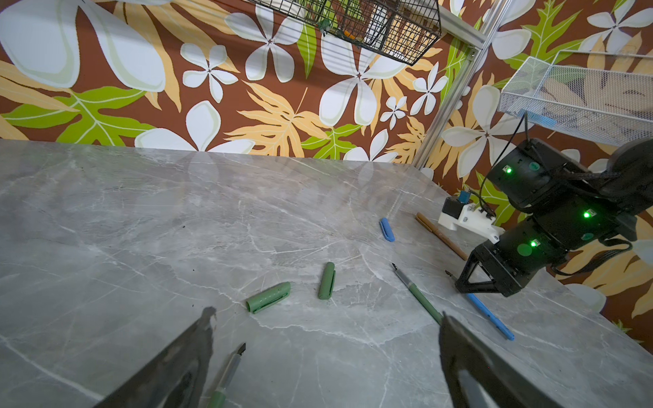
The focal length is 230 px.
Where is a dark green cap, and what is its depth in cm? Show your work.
Position in the image: (262, 301)
Edges: (247, 308), (290, 286)
Span in pixels = sqrt((290 - 247)**2 + (308 - 286)**2) = 48 px
Actual span ~ 5.6 cm
Depth = focal length * actual span / span in pixels = 230 * 5.6 / 48 = 26.8 cm
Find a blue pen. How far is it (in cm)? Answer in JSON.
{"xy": [472, 298], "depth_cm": 37.8}
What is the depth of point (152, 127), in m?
0.442
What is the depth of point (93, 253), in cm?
26.7
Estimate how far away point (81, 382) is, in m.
0.185
